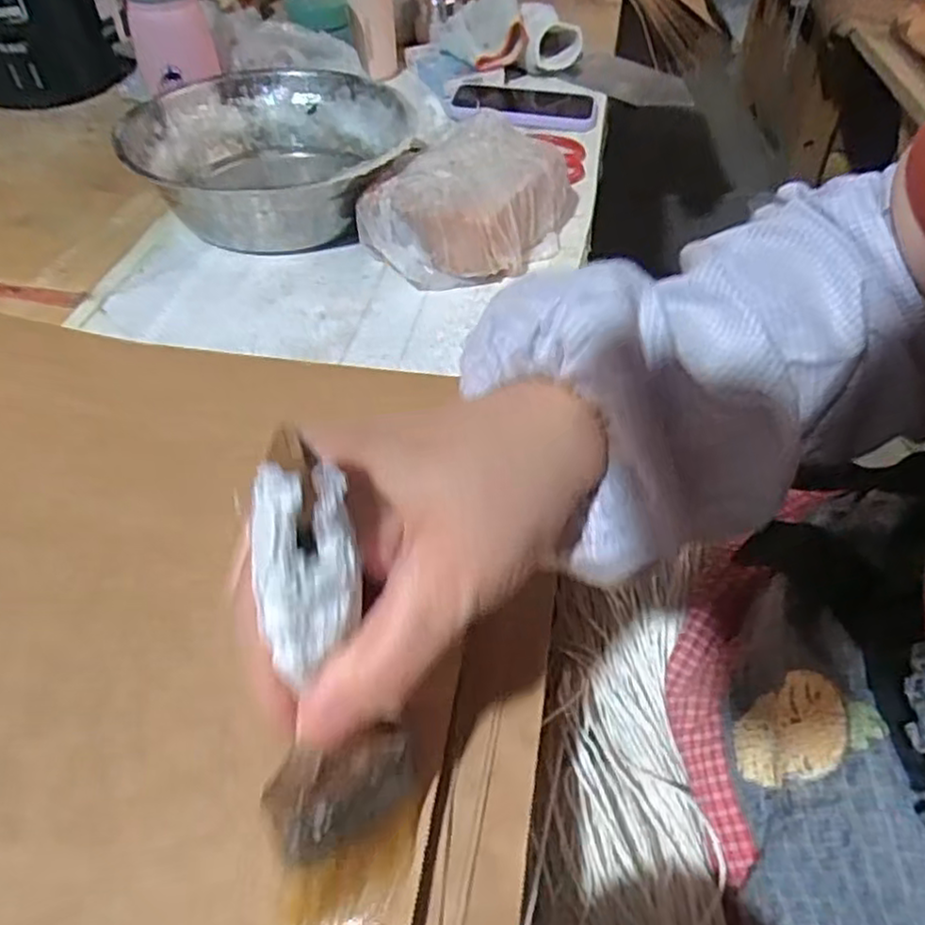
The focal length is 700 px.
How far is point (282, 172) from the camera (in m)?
0.547
